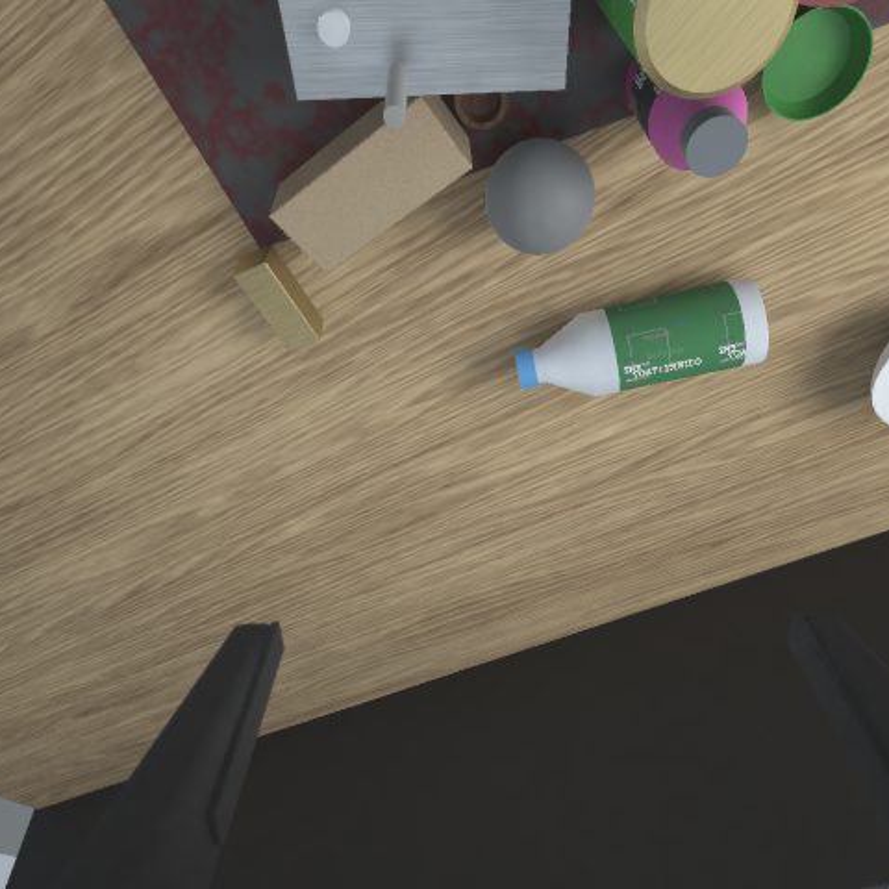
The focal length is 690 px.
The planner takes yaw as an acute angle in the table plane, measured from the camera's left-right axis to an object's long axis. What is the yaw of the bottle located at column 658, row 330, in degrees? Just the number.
15
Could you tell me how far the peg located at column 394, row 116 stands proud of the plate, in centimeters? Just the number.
6
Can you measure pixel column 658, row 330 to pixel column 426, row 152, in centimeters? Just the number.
20
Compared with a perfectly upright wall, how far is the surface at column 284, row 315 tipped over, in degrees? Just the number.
90
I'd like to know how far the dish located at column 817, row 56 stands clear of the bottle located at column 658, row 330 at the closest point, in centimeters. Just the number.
10
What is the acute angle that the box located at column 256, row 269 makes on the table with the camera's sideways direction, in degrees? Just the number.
66
